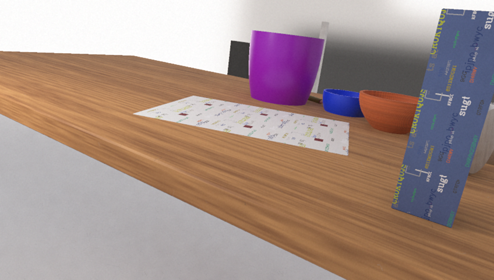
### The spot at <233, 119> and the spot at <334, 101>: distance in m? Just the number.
0.238

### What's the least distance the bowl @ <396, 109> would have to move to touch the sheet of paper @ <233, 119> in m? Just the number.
0.027

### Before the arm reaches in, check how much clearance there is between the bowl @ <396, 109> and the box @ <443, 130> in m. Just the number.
0.248

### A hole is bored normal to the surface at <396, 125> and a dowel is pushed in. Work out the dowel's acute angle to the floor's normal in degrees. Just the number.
51

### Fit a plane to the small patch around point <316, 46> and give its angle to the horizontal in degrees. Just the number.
89

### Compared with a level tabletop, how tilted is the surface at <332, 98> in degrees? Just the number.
87

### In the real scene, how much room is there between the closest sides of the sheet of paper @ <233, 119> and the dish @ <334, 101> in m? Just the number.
0.055

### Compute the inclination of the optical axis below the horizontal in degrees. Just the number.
16

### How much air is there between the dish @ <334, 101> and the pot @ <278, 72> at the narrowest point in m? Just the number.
0.026

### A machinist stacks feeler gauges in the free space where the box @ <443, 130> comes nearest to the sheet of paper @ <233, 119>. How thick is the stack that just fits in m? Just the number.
0.108

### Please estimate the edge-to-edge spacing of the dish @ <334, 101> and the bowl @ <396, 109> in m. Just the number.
0.017

